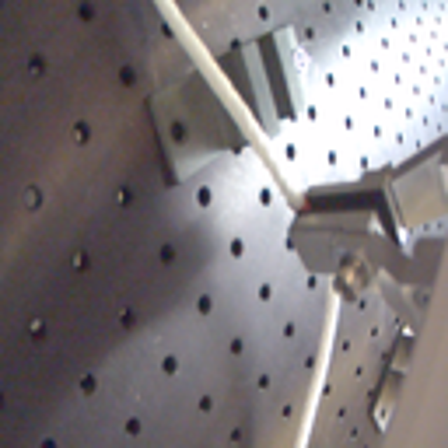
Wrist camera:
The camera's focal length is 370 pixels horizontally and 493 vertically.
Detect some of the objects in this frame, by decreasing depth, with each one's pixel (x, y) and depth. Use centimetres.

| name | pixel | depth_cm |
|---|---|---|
| gray metal bracket | [383, 404] | 25.1 |
| gray metal bracket | [267, 71] | 15.0 |

